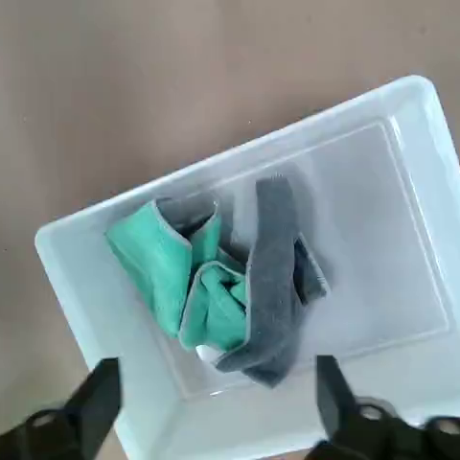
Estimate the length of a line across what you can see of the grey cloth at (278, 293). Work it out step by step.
True size ≈ 17.2 cm
Edge pixels: (258, 381), (297, 211)
Apparent size = √((297 - 258)² + (381 - 211)²) = 174 px
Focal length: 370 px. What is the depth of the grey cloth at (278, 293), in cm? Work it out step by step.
Depth = focal length · true size / apparent size = 370 · 17.2 / 174 = 36.6 cm
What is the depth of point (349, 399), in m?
0.108
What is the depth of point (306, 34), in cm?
33.4
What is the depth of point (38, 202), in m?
0.411
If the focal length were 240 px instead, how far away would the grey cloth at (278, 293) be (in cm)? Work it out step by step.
Depth = focal length · true size / apparent size = 240 · 17.2 / 174 = 23.7 cm
